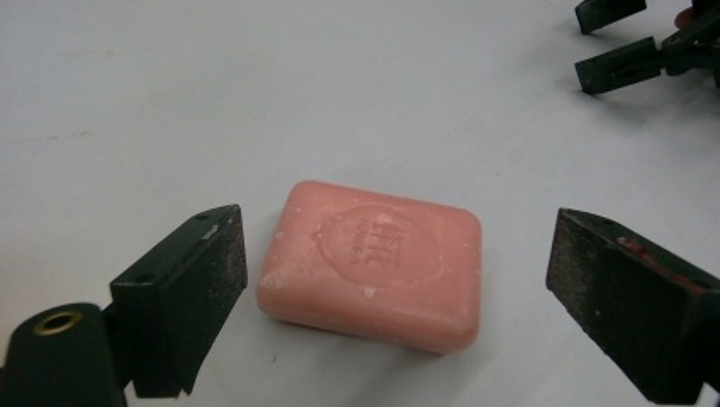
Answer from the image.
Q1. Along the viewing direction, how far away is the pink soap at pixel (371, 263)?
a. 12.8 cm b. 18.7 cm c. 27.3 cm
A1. a. 12.8 cm

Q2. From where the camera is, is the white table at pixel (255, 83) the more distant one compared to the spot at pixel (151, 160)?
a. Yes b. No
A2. a. Yes

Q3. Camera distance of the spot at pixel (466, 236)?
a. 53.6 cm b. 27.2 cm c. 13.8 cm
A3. c. 13.8 cm

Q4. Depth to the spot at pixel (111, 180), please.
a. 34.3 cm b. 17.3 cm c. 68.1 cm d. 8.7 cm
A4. b. 17.3 cm

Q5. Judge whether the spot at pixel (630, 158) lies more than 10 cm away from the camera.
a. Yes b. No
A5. a. Yes

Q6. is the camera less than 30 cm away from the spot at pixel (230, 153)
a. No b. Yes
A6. b. Yes

